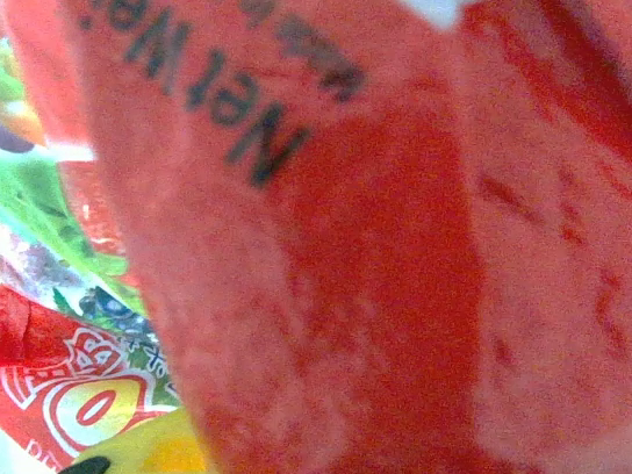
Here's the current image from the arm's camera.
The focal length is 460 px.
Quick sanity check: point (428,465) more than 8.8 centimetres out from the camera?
No
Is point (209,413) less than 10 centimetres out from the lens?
Yes
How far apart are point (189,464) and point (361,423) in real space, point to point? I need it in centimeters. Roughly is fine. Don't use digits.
Three centimetres
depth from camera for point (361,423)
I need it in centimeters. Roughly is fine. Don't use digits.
Six centimetres
